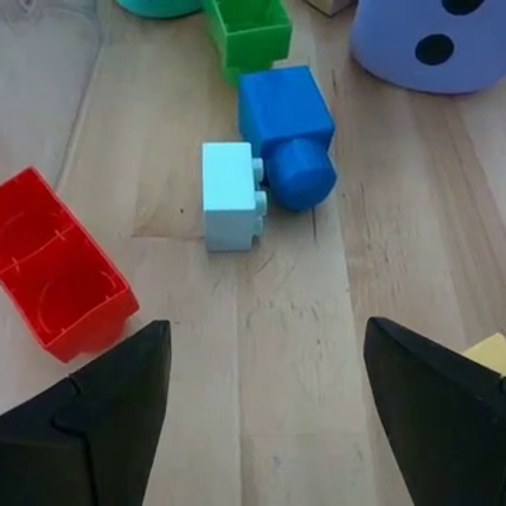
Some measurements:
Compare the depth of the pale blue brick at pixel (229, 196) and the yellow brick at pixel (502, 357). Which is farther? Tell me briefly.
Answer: The pale blue brick, it's more distant.
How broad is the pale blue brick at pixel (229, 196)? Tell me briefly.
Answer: 24 millimetres or so.
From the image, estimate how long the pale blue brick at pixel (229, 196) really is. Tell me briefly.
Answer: It comes to about 43 millimetres.
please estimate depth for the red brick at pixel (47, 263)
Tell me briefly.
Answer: Depth: 152 millimetres.
